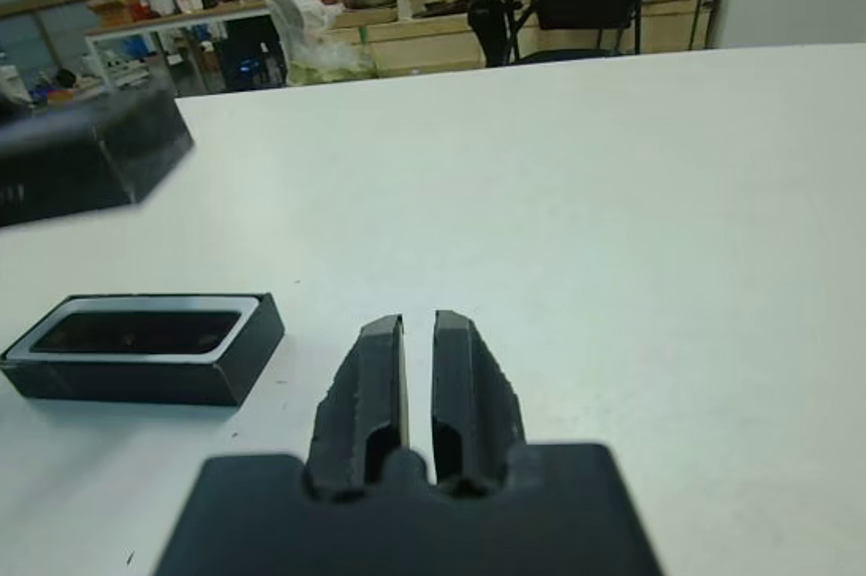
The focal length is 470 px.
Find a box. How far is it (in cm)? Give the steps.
Location: (108, 348)
Edge pixels: (7, 350), (273, 350)
Size in pixels = 273 - 7 = 266 px
Actual size ≈ 10.8 cm
Distance = focal length · actual size / size in pixels = 470 · 10.8 / 266 = 19.1 cm
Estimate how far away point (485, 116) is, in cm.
43.0
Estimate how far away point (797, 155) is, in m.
0.29
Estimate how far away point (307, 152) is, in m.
0.42
